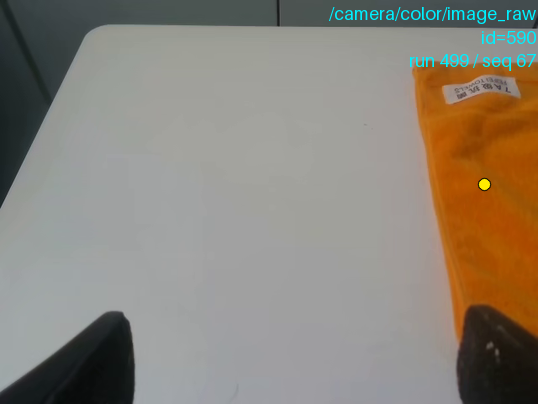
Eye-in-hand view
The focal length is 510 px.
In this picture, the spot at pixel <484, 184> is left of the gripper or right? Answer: Right, judging by the image.
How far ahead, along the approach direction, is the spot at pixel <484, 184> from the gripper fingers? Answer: Something like 31.9 cm.
